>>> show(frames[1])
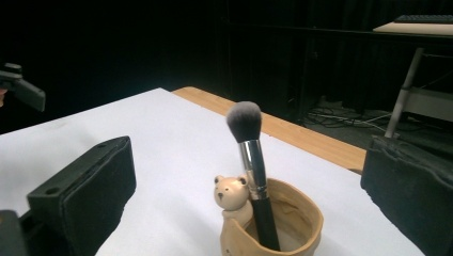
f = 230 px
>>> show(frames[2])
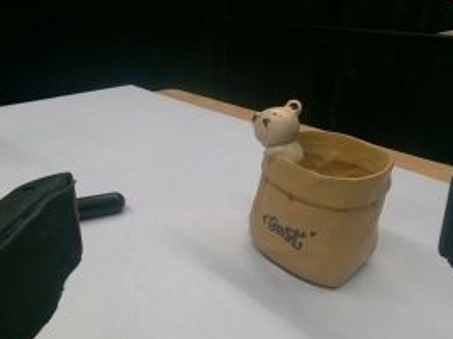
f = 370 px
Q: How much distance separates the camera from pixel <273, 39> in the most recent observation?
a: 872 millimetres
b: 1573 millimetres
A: b
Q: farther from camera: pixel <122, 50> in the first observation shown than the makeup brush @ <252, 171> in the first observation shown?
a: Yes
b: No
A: a
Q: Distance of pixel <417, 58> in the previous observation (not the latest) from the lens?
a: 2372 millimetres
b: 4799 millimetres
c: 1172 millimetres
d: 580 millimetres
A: c
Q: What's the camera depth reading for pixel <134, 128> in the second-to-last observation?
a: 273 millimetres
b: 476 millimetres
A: b
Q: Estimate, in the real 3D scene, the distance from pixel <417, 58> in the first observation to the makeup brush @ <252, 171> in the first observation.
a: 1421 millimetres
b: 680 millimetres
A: a
